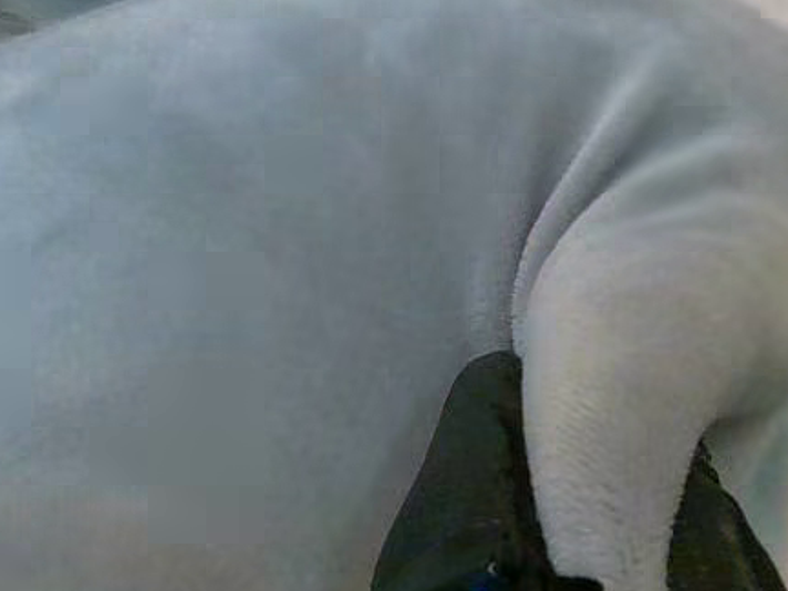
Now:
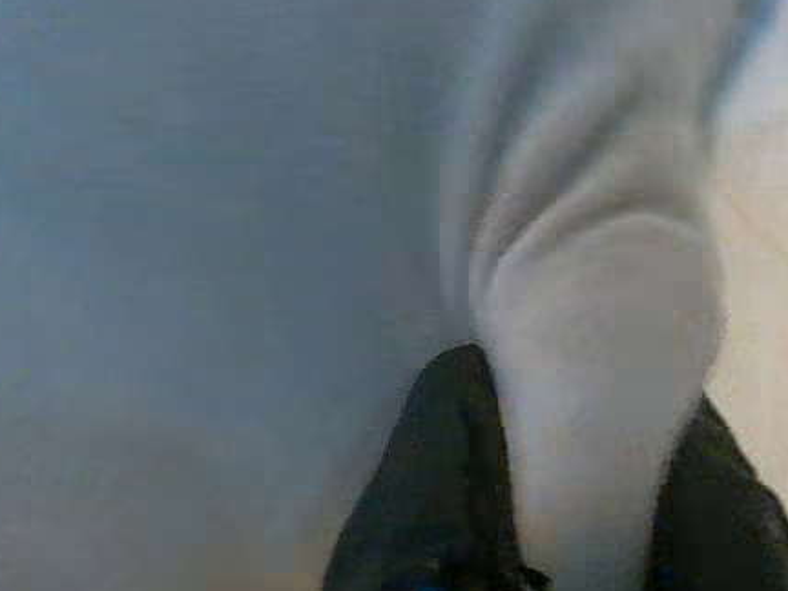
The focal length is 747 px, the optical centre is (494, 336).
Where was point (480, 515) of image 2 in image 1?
on the gripper
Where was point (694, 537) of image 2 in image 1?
on the gripper
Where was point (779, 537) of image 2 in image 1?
on the gripper
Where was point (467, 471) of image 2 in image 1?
on the gripper
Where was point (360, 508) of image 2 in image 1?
on the gripper
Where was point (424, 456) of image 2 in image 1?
on the gripper
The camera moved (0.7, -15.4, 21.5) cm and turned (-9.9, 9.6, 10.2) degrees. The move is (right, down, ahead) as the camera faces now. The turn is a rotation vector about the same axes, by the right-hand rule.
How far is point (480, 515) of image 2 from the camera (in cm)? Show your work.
Match in image 1: it moves with the camera, so can't triangulate
Depth ≈ 6.1 cm
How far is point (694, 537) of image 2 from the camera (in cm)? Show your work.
Match in image 1: it moves with the camera, so can't triangulate
Depth ≈ 6.2 cm
